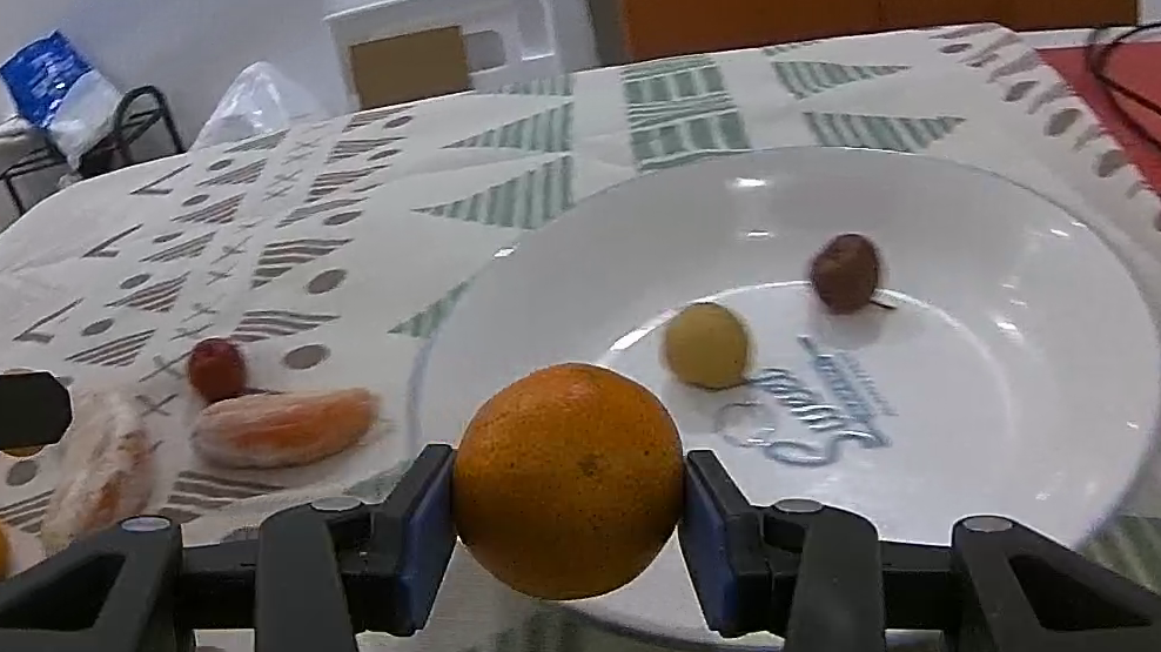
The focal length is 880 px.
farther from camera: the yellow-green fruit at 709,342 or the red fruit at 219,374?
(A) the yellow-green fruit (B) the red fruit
B
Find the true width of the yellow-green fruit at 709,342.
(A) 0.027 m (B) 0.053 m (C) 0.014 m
A
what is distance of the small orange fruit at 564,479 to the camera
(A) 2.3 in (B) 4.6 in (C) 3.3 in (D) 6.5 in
B
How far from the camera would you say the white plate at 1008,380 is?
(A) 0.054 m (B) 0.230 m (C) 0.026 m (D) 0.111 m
B
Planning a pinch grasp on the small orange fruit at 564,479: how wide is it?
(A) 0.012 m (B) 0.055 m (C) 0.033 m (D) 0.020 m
C
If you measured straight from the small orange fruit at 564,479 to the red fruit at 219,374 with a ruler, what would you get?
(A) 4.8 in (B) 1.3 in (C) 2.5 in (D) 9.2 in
D
